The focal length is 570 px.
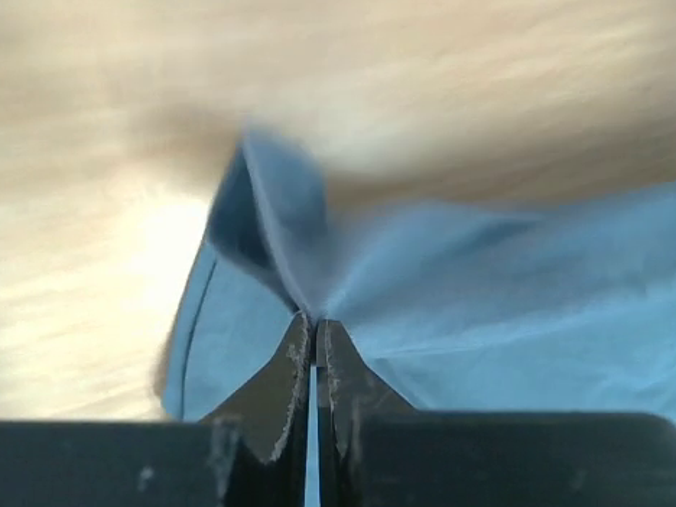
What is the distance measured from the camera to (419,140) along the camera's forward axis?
347 mm

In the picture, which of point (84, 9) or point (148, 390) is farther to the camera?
point (148, 390)

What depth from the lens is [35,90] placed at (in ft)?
0.839

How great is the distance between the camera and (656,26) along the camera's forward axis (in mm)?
403

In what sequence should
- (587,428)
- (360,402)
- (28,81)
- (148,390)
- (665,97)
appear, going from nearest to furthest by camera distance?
(587,428) < (360,402) < (28,81) < (148,390) < (665,97)

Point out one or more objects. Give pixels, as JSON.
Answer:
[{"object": "shirt", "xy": [501, 295]}]

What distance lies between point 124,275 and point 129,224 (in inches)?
1.07

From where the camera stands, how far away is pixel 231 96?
0.964 feet

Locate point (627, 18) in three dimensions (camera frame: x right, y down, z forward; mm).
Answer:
(199, -162, 390)

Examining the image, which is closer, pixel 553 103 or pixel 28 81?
pixel 28 81

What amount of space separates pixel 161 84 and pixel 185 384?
16.3cm

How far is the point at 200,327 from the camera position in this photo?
314mm

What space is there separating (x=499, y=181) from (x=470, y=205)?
27mm

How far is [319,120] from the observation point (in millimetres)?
317

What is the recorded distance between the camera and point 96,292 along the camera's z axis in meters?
0.291

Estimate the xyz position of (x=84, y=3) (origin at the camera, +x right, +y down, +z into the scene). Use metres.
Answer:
(-0.116, -0.114, 0.255)

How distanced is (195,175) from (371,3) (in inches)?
5.33

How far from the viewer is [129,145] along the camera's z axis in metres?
0.279
